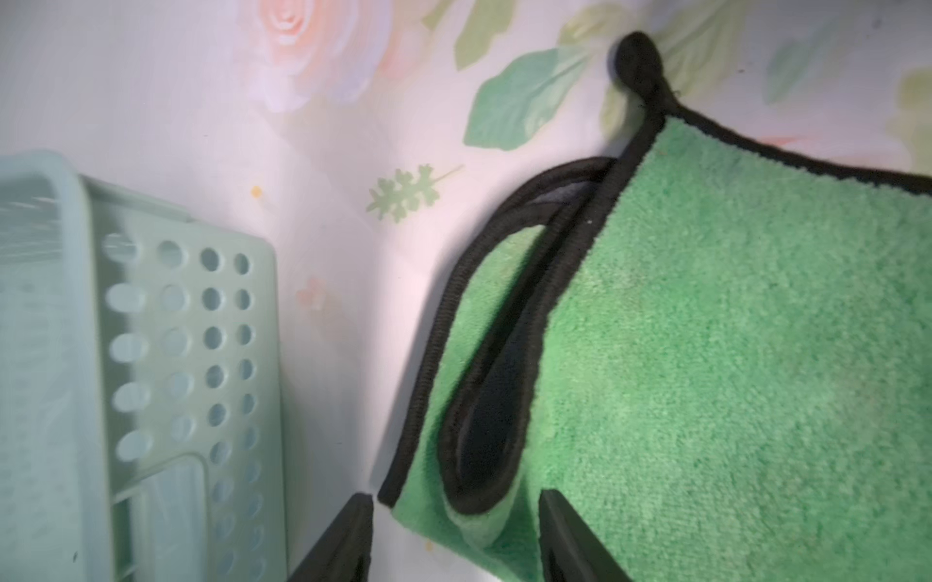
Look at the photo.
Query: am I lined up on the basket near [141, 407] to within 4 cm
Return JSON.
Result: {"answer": false}
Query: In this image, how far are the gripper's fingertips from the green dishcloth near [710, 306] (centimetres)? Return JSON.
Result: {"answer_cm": 9.7}
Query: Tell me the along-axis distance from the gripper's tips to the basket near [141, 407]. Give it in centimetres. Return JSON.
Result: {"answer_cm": 1.4}
